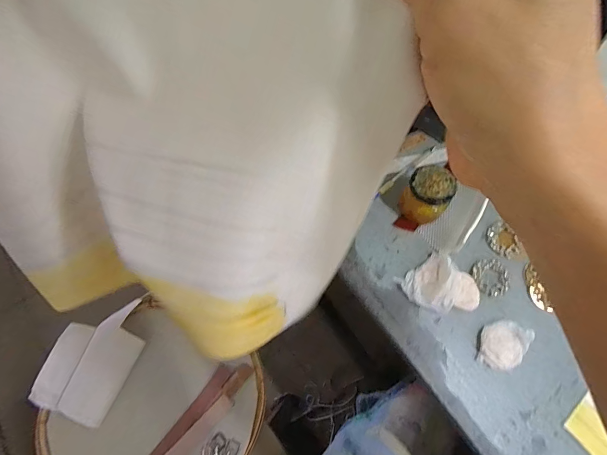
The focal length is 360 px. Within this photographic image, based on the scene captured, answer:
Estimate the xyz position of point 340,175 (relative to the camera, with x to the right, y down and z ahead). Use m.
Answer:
(0.019, -0.026, 0.179)

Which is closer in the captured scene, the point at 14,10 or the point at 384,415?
the point at 14,10

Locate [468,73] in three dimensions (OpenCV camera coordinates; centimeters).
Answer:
(5.4, -5.0, 11.6)

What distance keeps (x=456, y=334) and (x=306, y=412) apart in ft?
2.407

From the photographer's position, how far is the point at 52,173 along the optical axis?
13.21 inches

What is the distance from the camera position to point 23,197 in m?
0.336

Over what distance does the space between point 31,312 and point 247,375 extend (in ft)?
2.872

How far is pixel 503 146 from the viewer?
0.388 feet

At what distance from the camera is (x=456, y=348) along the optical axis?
1.438ft

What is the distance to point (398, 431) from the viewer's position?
564mm

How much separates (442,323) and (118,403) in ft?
1.762

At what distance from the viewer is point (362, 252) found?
490mm

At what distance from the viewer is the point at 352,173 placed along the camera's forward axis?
0.180 metres

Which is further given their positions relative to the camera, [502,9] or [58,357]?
[58,357]

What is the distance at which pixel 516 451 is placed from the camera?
0.394 meters

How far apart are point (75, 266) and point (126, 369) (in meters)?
0.305

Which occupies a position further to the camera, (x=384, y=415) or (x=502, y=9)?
(x=384, y=415)

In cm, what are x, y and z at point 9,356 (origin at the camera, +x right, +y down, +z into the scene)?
(-87.8, 38.9, 113.0)

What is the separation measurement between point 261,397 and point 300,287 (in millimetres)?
439

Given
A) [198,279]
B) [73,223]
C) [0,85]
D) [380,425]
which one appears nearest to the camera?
[198,279]

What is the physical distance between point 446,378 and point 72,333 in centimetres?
59.9

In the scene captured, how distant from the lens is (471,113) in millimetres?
120

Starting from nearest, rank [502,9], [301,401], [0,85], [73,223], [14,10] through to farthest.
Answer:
[502,9] → [14,10] → [0,85] → [73,223] → [301,401]
